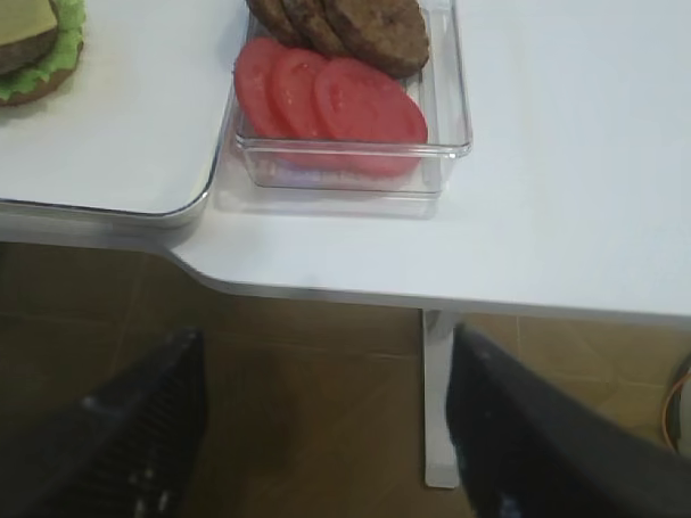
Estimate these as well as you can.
Gripper needs to go left or right to reach the hamburger at (17, 52)?
=> left
Along the approach direction, how far must the gripper still advance to reach the hamburger at (17, 52) (cm)? Round it.
=> 26 centimetres
